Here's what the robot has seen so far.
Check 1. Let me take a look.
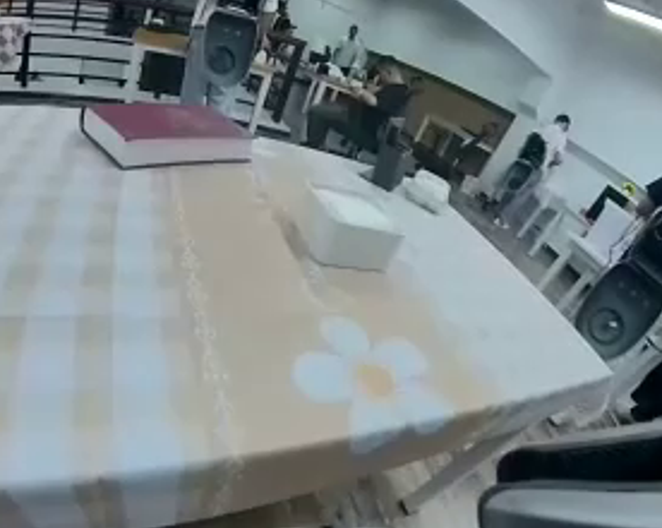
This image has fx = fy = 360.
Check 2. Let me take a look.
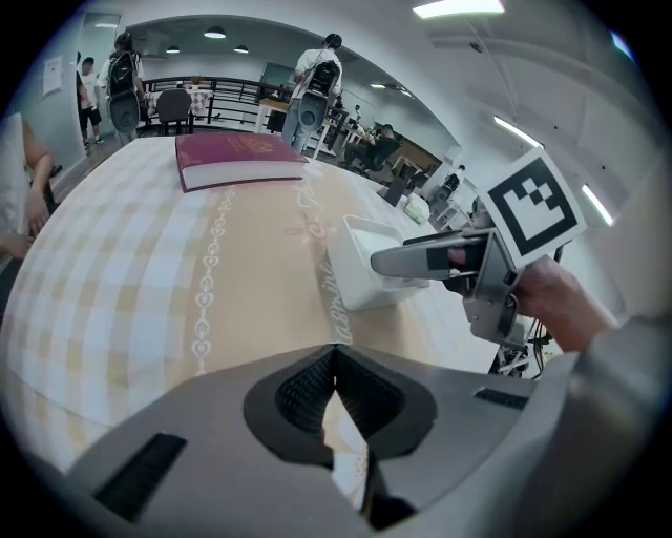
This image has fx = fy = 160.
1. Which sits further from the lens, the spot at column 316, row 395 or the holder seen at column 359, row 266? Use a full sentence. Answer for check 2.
For the holder seen at column 359, row 266 versus the spot at column 316, row 395, the deeper object is the holder seen at column 359, row 266.
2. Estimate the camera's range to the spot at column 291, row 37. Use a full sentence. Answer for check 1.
The distance between the camera and the spot at column 291, row 37 comes out to 3.44 metres.
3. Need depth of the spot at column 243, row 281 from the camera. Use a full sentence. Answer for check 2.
The spot at column 243, row 281 is at a depth of 0.17 metres.
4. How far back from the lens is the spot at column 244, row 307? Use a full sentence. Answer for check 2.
In camera coordinates, the spot at column 244, row 307 has a depth of 0.16 metres.
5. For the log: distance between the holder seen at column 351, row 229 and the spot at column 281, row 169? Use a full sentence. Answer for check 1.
The spot at column 281, row 169 lies at a distance from the holder seen at column 351, row 229 of about 0.34 metres.
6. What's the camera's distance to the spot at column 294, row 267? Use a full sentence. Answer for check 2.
The spot at column 294, row 267 appears at a camera distance of 0.22 metres.
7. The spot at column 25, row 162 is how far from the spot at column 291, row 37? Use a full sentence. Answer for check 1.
The real-world distance between the spot at column 291, row 37 and the spot at column 25, row 162 is approximately 3.65 metres.
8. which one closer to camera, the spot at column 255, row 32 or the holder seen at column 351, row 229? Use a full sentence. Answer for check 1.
Of the spot at column 255, row 32 and the holder seen at column 351, row 229, the lower depth value goes to the holder seen at column 351, row 229.
